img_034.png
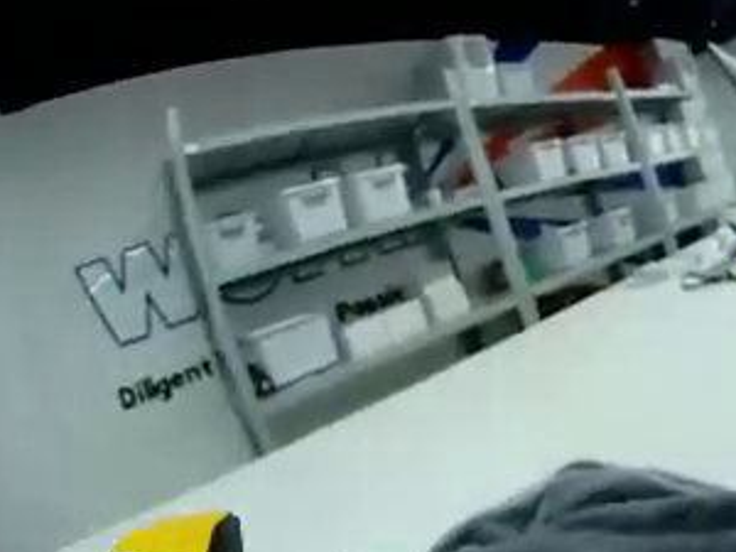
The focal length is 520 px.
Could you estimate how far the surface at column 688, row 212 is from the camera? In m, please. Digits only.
3.70
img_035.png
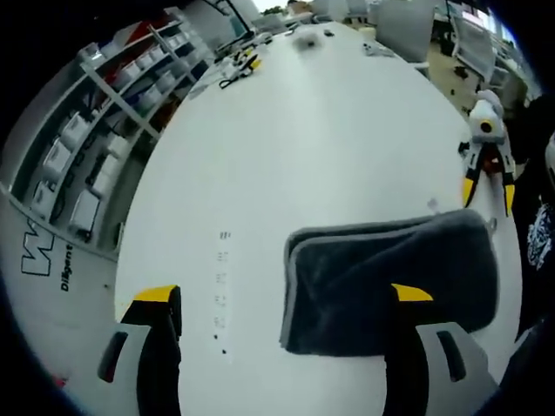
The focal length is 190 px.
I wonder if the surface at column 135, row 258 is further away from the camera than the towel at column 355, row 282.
Yes.
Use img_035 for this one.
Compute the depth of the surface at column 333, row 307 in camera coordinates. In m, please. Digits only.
0.20
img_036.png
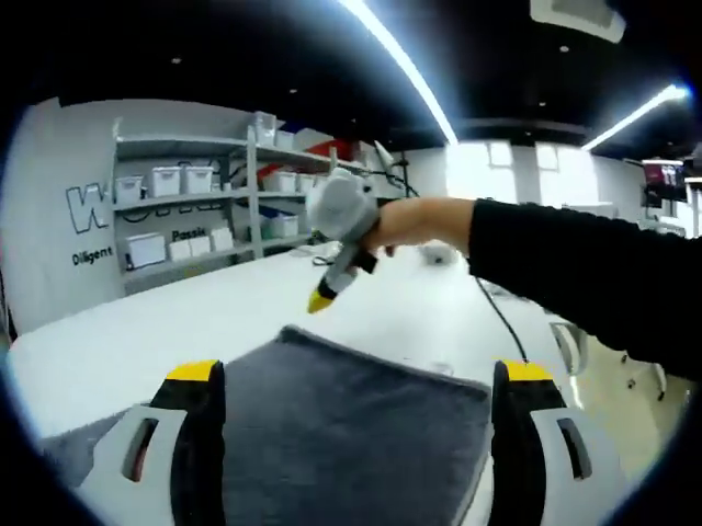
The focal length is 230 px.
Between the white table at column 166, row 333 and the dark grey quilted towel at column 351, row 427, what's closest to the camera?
dark grey quilted towel
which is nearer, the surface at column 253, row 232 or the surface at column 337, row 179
surface at column 337, row 179
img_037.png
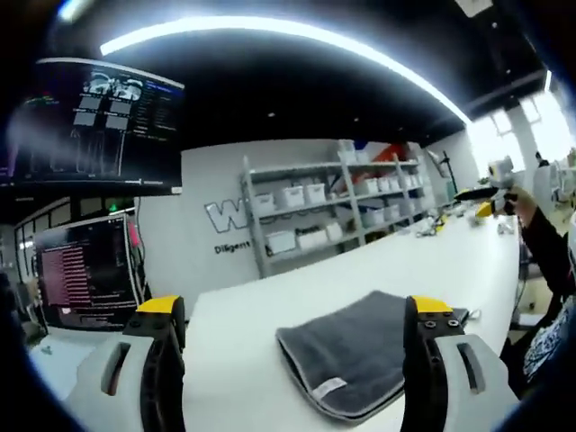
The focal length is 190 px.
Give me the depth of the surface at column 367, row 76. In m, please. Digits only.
2.01
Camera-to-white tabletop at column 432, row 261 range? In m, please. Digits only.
0.63
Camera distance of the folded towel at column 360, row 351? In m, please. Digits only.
0.28
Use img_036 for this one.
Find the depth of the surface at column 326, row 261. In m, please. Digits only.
0.95
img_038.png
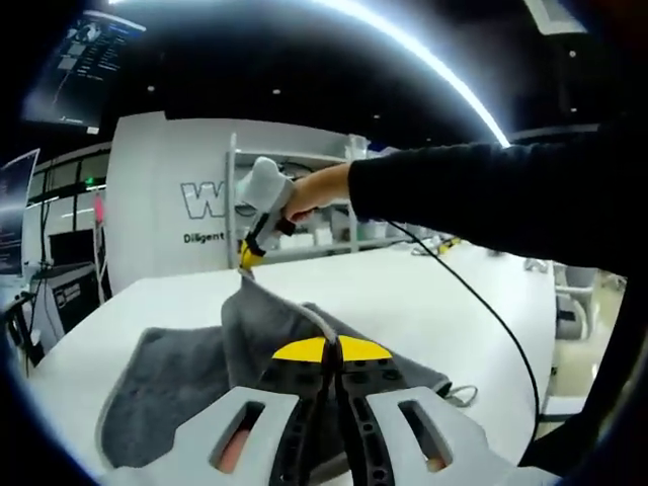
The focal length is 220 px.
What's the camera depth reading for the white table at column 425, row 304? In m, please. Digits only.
0.43
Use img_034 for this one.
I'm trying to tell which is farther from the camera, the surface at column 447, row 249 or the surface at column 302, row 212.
surface at column 447, row 249
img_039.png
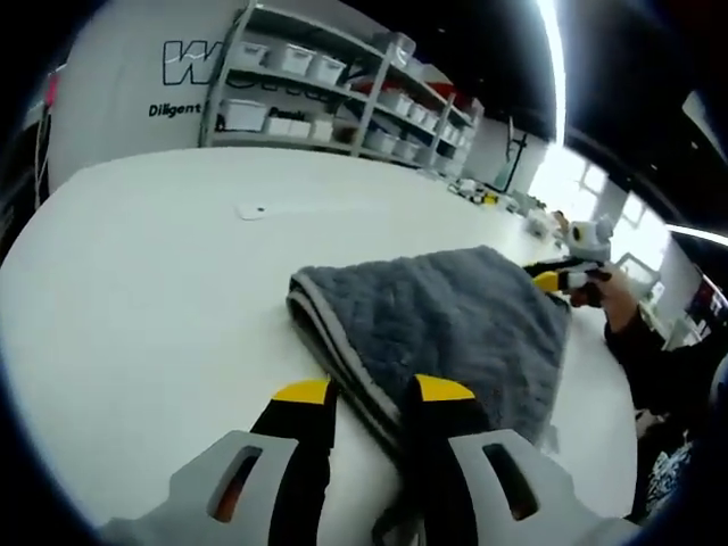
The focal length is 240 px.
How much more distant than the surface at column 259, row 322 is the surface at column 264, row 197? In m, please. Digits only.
0.18
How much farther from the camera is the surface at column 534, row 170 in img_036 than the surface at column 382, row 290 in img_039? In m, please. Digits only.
3.76
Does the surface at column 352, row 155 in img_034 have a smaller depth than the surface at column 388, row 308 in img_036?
No.
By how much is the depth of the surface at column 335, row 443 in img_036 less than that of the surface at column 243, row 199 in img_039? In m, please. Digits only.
0.13
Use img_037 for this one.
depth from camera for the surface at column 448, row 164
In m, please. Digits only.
1.66
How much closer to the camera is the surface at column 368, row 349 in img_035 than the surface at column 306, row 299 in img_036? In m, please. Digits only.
0.41
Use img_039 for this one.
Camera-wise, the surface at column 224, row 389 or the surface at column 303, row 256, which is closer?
surface at column 224, row 389
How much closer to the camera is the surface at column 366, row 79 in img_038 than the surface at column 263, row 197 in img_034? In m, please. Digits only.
0.78
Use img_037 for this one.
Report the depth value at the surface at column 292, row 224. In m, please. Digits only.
3.09
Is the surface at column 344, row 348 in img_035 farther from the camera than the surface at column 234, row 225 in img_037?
No.
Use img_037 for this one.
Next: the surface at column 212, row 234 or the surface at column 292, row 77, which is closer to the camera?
surface at column 292, row 77
